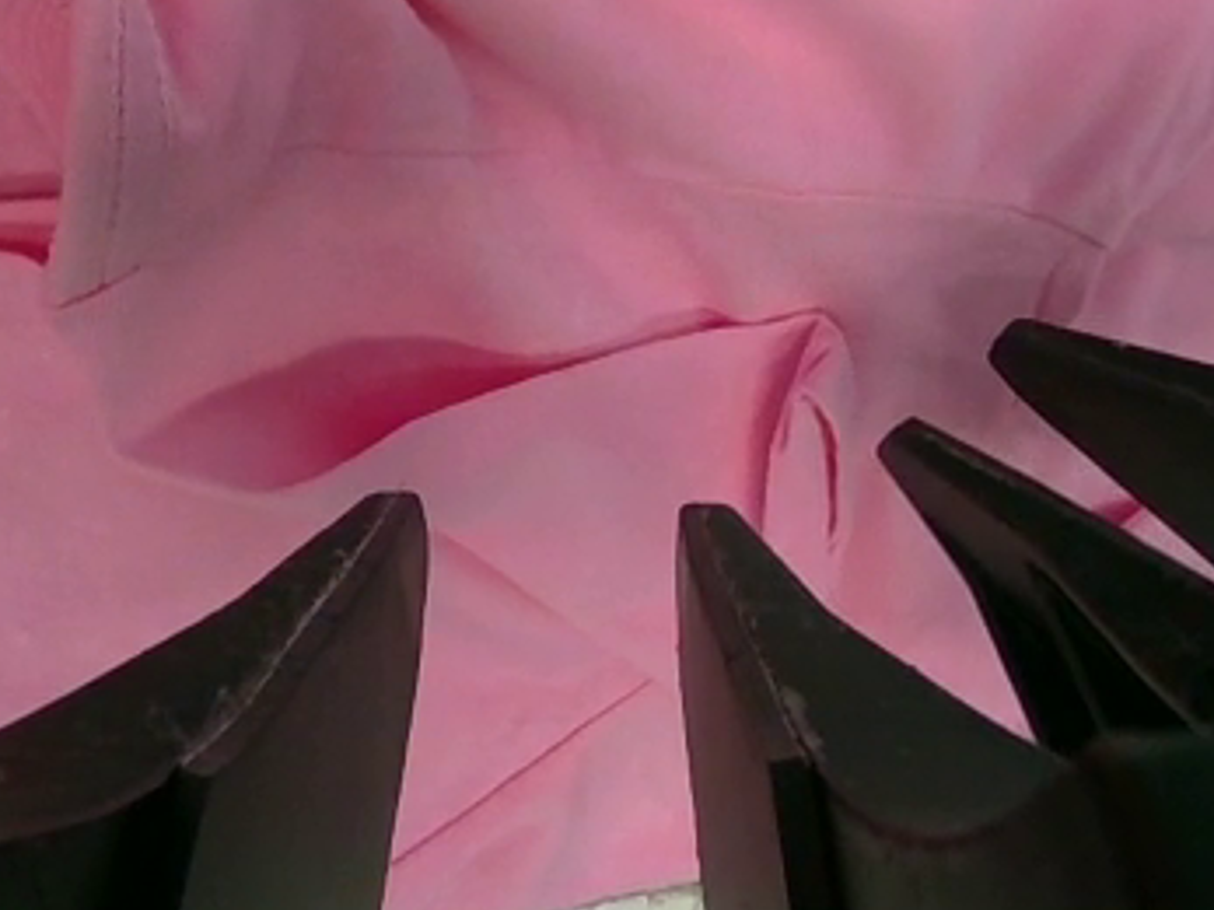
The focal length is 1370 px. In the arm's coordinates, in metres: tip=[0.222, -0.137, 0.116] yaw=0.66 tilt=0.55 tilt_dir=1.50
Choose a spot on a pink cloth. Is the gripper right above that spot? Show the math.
Pink cloth: at (278, 127)
Spot straight below the gripper: (365, 243)
Offset right in the picture ≈ -0.012 m
Offset up in the picture ≈ 0.023 m
Picture right, in the arm's axes = (cos(yaw), sin(yaw)) = (cos(0.66), sin(0.66)) = (0.790, 0.613)
Picture up, in the arm's axes = (-sin(yaw), cos(yaw)) = (-0.613, 0.790)
Move = offset right × picture right + offset up × picture up = -0.012 × (0.790, 0.613) + 0.023 × (-0.613, 0.790) = (-0.024, 0.011) m
New position = tip + move = (0.222, -0.137) + (-0.024, 0.011) = (0.198, -0.126) m
Length of the move = √((-0.024)² + 0.011²) = 0.026 m
Lined up (within 0.02 m)? 0.026 ≥ 0.02, so no
